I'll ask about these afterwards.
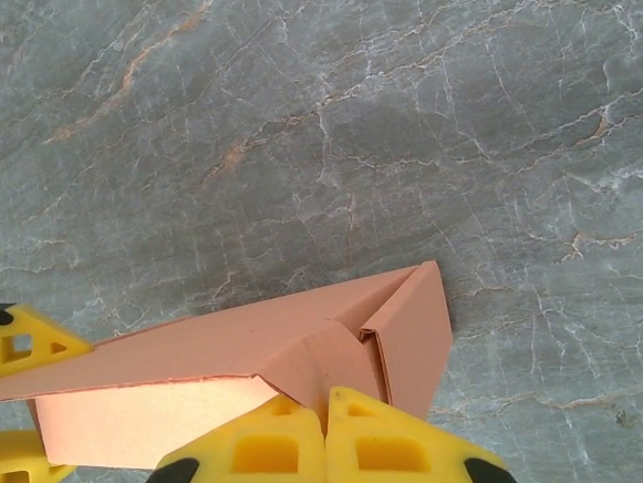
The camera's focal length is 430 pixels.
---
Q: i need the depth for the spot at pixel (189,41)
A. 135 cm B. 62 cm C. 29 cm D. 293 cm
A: C
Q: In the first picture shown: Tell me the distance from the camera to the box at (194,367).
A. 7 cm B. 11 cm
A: B
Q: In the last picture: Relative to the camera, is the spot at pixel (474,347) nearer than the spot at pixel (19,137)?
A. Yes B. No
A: A
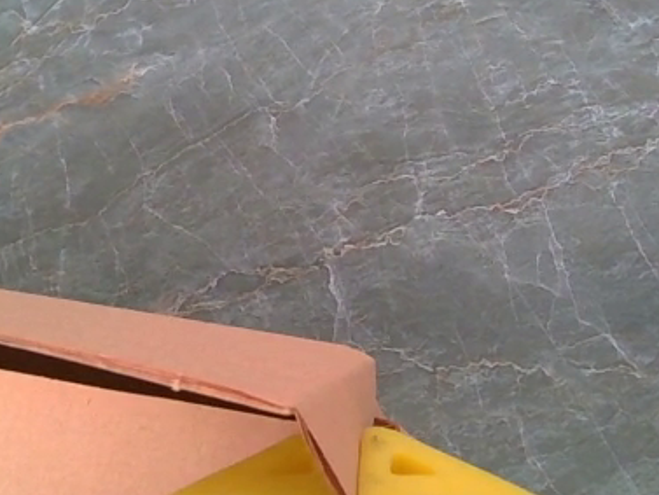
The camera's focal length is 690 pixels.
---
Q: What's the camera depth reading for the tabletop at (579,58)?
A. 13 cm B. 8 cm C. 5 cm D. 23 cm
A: D
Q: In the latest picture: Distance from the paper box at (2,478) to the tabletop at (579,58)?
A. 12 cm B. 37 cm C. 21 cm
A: C
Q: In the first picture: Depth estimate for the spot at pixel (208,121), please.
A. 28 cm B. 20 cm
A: A
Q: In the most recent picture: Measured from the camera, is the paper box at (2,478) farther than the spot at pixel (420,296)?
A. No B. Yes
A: A
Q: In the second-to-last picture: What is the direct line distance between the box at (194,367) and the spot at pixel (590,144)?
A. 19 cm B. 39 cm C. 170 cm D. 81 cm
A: A
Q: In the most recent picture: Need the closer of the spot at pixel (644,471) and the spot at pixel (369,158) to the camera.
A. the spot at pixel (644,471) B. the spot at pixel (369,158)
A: A
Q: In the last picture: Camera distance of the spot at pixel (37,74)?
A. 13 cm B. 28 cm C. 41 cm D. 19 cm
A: B
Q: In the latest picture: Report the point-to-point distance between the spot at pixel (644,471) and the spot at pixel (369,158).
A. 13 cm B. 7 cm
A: A
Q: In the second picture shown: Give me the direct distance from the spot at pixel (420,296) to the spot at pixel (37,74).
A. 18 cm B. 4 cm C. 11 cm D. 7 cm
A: A
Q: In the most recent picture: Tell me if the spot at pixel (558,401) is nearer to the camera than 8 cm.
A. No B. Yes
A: A
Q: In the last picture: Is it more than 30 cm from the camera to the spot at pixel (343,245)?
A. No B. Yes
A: A
